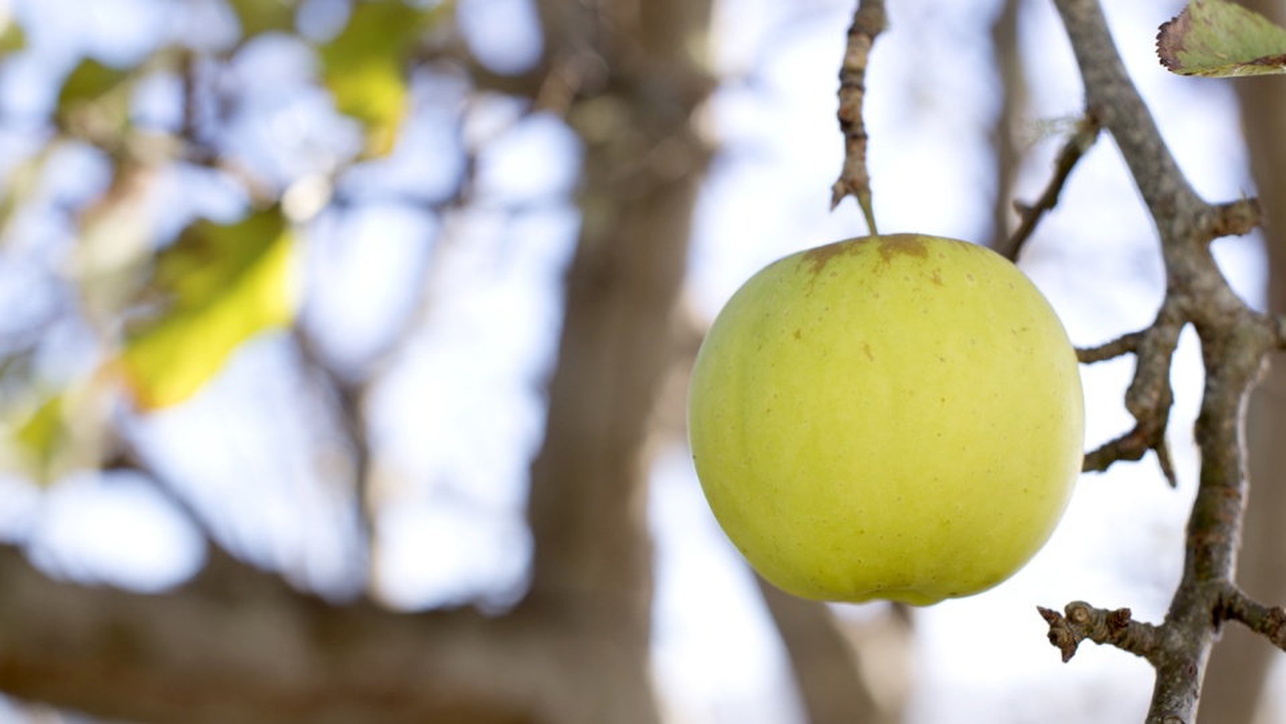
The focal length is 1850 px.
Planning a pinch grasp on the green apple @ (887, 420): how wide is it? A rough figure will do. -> 0.07 m
